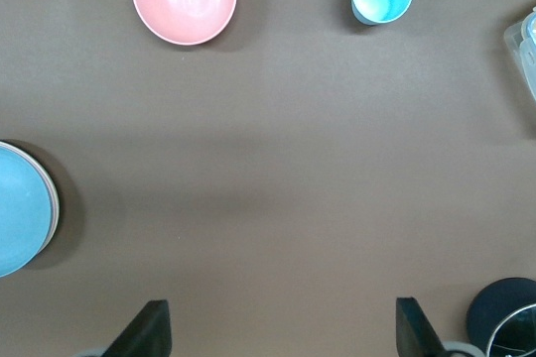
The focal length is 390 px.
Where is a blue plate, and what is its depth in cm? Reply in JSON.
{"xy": [24, 214], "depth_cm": 57.4}
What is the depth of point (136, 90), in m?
0.571
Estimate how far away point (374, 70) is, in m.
0.572
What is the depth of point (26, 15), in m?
0.550
